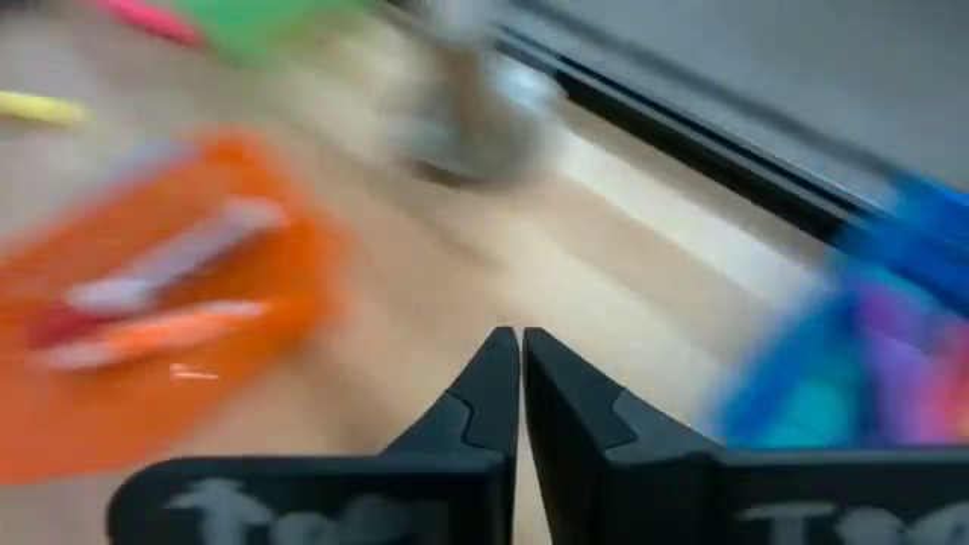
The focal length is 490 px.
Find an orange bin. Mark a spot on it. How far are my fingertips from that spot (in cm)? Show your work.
Where the fingertips would meet: pixel (529, 352), depth ≈ 10.9 cm
Orange bin: pixel (88, 421), depth ≈ 23.1 cm
Forward = object depth - fingertip depth = 23.1 - 10.9 = 12.2 cm
Right of the fingertips ≈ -19.8 cm
Down from the fingertips ≈ 5.4 cm
Distance = √(forward² + right² + down²) = √(12.2² + (-19.8)² + 5.4²) = 23.9 cm
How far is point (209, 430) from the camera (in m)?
0.235
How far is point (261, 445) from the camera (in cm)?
23.0
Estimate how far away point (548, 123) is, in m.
0.294
